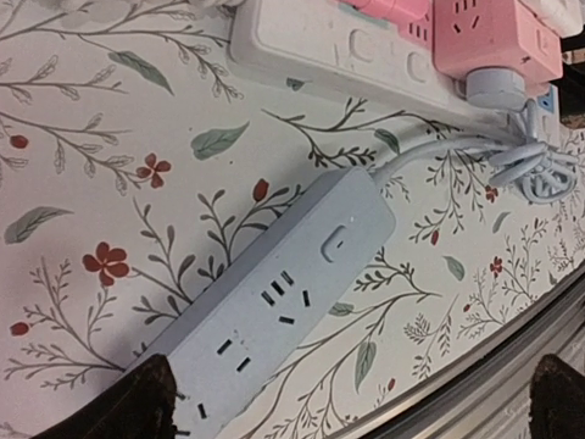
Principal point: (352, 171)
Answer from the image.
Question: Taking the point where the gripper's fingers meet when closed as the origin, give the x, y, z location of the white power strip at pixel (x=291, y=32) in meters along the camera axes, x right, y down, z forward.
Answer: -0.028, -0.117, 0.089

